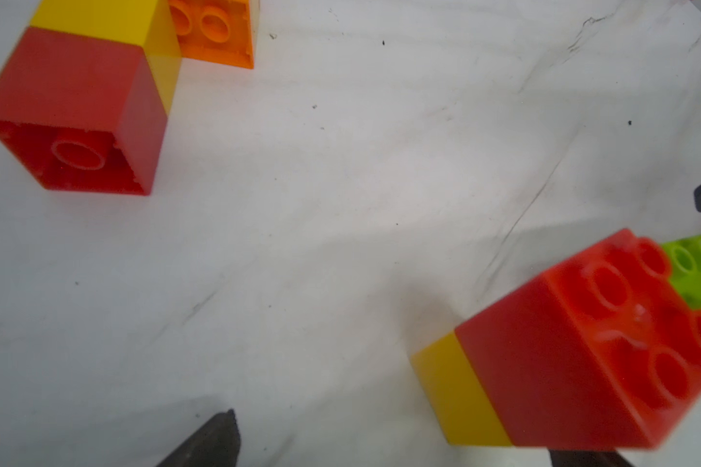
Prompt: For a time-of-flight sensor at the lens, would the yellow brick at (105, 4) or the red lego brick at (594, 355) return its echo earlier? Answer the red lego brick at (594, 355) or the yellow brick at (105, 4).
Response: the red lego brick

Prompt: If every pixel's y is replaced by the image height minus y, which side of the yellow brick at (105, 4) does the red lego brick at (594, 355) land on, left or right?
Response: right

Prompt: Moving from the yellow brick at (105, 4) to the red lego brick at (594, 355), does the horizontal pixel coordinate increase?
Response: yes

